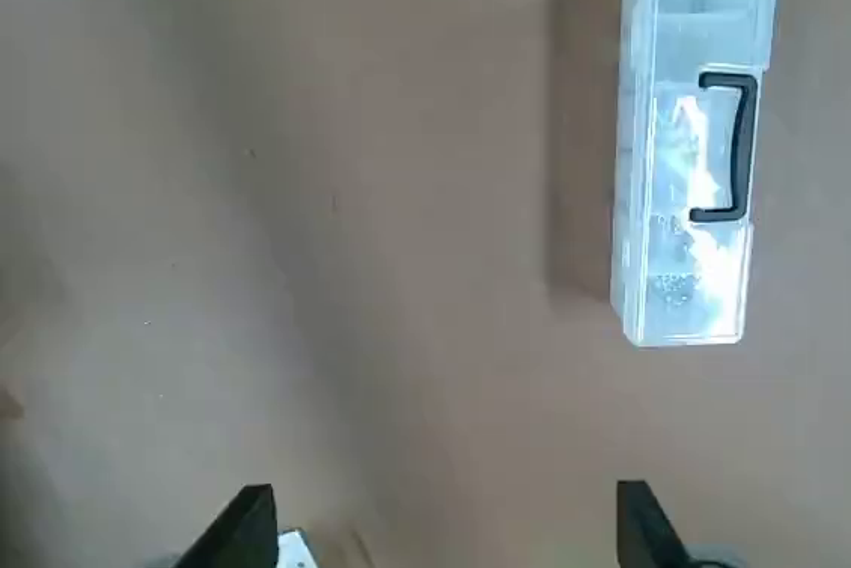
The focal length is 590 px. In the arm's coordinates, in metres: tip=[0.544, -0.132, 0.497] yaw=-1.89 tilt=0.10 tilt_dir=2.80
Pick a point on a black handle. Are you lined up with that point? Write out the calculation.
Black handle: at (741, 151)
Where the gripper would land: (478, 237)
Offset right in the image ≈ 0.229 m
Offset up in the image ≈ 0.088 m
Image right, in the arm's axes = (cos(yaw), sin(yaw)) = (cos(-1.89), sin(-1.89)) = (-0.314, -0.949)
Image up, in the arm's axes = (-sin(yaw), cos(yaw)) = (0.949, -0.314)
Move = offset right * image right + offset up * image up = 0.229 * (-0.314, -0.949) + 0.088 * (0.949, -0.314) = (0.012, -0.245) m
Goal = tip + move = (0.544, -0.132) + (0.012, -0.245) = (0.556, -0.377) m
Length of the move = sqrt(0.012^2 + (-0.245)^2) = 0.245 m
Lined up (within 0.02 m)? 0.245 >= 0.02, so no
